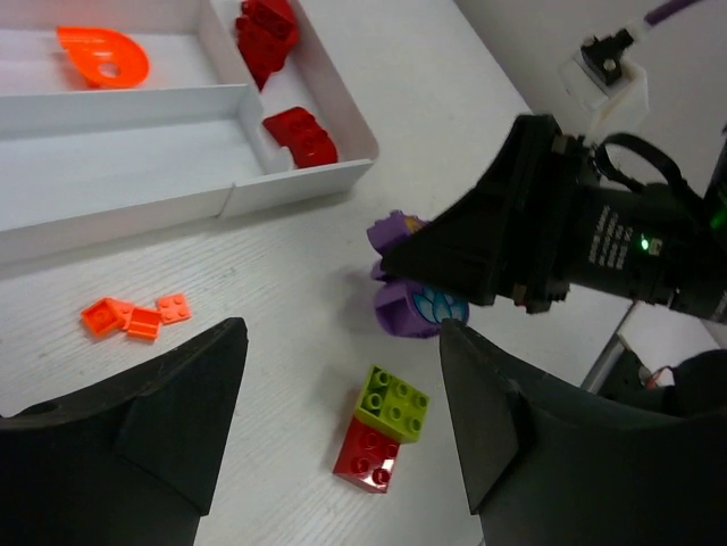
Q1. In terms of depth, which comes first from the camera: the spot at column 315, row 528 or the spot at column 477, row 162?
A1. spot at column 315, row 528

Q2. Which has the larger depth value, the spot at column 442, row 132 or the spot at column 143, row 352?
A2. spot at column 442, row 132

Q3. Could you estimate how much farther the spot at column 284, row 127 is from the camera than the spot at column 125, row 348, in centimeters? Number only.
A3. 9.5

